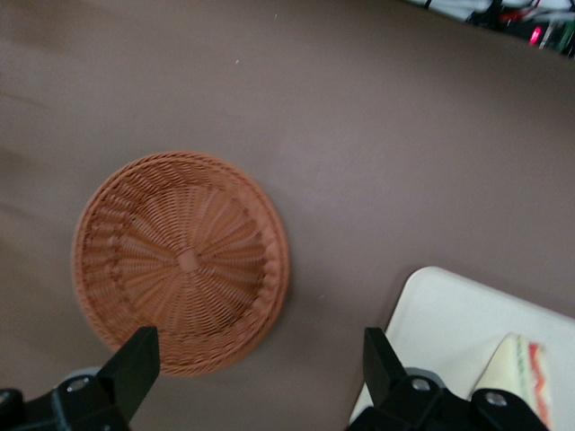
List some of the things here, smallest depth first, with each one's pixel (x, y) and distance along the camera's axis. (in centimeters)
- white plastic tray: [447, 324]; 47.2 cm
- brown wicker basket: [189, 246]; 49.4 cm

